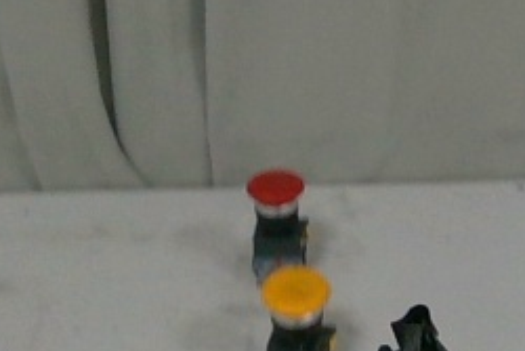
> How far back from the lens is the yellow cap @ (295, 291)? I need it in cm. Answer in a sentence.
The depth is 46.2 centimetres.
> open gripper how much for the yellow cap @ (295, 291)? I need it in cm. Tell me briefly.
Something like 3.7 centimetres.
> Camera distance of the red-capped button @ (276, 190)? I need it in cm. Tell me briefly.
55.2 centimetres.
